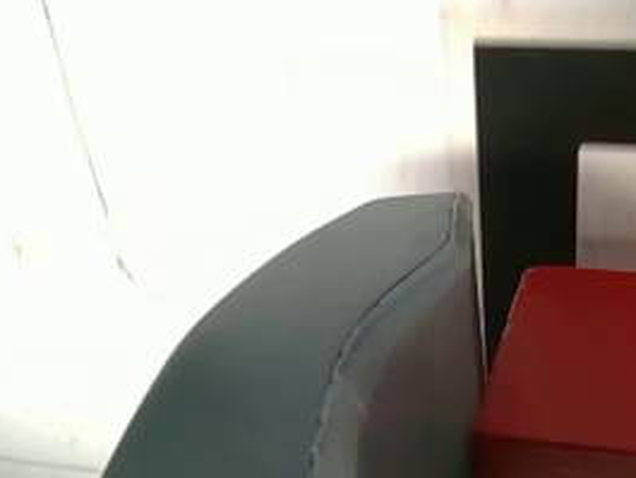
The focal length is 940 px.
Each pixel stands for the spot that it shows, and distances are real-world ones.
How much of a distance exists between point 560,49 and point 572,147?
0.018 m

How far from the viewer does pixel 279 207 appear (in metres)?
0.187

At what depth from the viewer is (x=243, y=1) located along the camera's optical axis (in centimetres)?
16.9

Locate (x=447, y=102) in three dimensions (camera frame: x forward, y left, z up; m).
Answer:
(0.165, -0.023, 0.024)

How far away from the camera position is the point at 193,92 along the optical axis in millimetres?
181

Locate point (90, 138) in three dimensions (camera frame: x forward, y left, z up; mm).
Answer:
(193, 44, 19)

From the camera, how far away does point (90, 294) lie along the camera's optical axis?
0.214 m

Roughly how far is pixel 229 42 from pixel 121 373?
8.8 cm

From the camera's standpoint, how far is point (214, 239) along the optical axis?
0.195 meters

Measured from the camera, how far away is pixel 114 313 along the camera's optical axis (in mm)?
214

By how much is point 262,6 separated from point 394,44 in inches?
0.94

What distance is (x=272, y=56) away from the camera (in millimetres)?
172

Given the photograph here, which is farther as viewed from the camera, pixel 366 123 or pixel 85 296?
pixel 85 296

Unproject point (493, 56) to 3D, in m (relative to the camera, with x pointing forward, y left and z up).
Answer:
(0.158, -0.030, 0.031)

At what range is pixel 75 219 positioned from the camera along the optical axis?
0.671 ft

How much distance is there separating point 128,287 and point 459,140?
3.26 inches

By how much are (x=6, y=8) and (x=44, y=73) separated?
1.3 cm

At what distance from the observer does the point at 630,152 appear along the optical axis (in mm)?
158

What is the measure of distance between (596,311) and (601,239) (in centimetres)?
3.5
